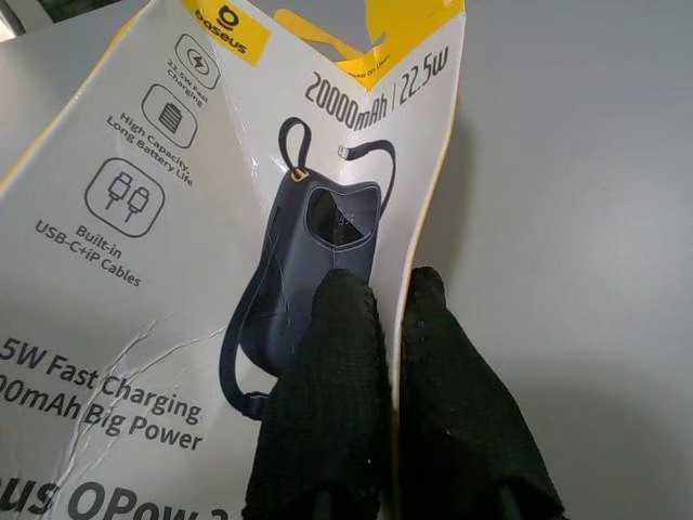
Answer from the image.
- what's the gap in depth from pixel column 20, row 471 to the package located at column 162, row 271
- 2.0 centimeters
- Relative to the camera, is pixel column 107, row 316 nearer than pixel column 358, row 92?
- yes
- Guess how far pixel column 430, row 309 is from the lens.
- 7.6 centimeters
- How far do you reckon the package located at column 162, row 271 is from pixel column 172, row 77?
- 5.4 centimeters
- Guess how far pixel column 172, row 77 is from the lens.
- 11.6 centimeters
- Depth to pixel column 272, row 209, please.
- 11.9 centimeters
